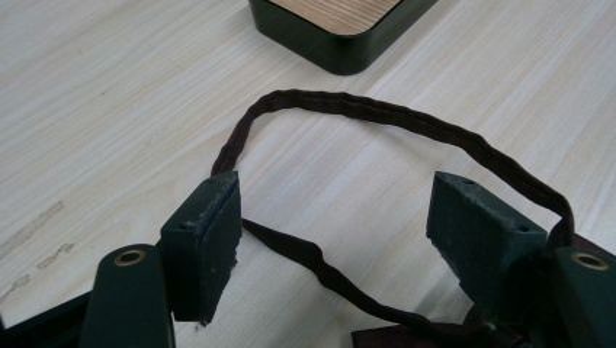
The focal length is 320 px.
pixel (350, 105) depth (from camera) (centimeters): 18
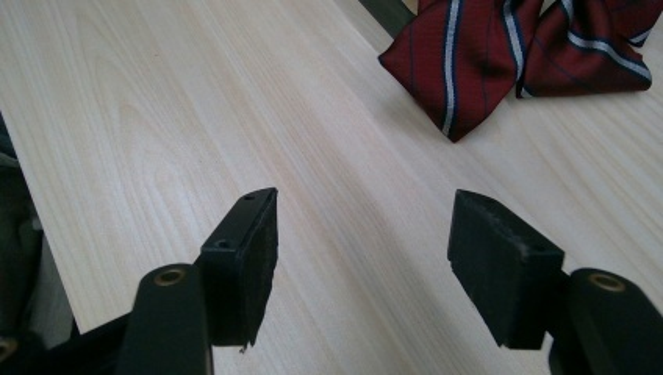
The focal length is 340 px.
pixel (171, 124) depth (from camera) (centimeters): 20
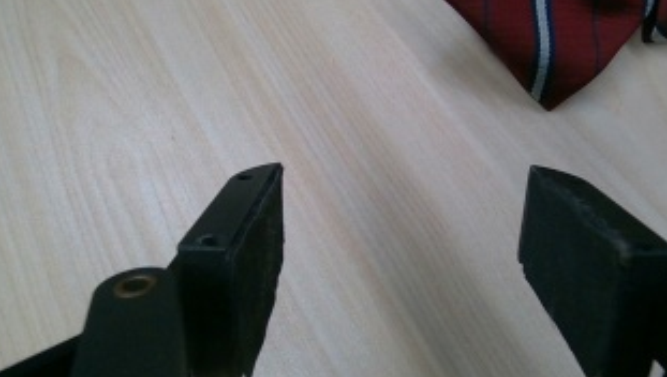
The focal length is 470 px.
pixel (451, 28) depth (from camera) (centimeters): 18
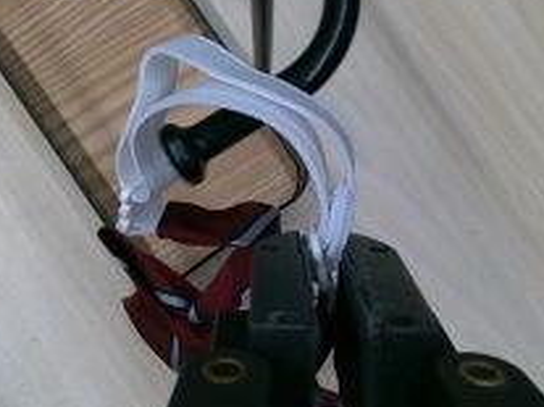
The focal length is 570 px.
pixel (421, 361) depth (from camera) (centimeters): 7
